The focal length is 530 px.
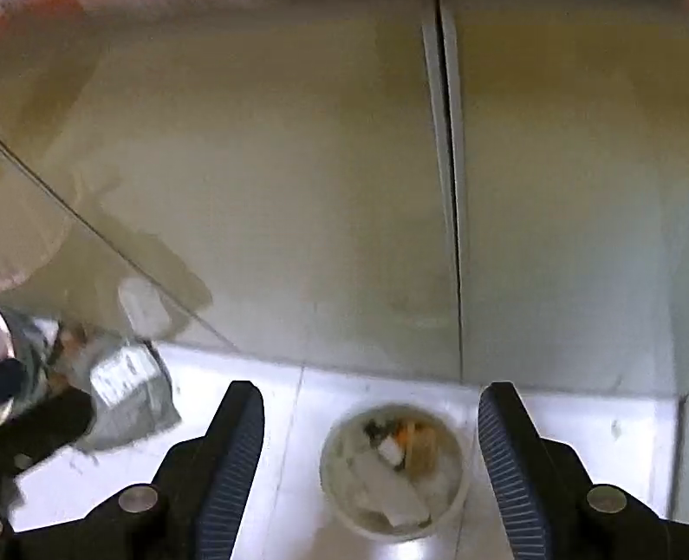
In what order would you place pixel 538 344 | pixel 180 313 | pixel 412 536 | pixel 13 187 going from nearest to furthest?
pixel 13 187 < pixel 538 344 < pixel 412 536 < pixel 180 313

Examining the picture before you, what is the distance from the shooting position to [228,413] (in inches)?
4.22

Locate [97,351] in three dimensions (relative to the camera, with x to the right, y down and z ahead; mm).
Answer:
(-441, 129, 878)

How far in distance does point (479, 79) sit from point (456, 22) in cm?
3.4

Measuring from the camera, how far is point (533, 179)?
26.9 centimetres

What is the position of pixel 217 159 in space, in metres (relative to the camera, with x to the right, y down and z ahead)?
(-0.077, -0.073, 0.312)

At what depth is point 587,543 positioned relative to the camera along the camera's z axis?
0.228ft

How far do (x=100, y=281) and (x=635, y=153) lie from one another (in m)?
0.594

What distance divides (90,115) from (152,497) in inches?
10.85

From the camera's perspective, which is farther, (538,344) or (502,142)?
(538,344)

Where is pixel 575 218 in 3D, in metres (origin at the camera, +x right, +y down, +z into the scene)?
(0.137, -0.036, 0.296)

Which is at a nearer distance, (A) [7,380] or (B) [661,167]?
(A) [7,380]

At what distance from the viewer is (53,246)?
20.86 inches

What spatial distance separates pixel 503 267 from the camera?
1.232ft

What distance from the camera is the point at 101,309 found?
2.495ft

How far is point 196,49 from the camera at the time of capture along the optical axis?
8.70 inches

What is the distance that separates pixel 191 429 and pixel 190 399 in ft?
0.174

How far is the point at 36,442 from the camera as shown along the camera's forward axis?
0.139 metres

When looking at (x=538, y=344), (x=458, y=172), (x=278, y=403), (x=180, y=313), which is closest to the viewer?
(x=458, y=172)

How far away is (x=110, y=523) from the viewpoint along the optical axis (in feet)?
0.230

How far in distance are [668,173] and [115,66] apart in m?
0.289

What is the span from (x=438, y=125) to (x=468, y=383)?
22.85 inches

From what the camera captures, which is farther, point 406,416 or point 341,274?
point 406,416
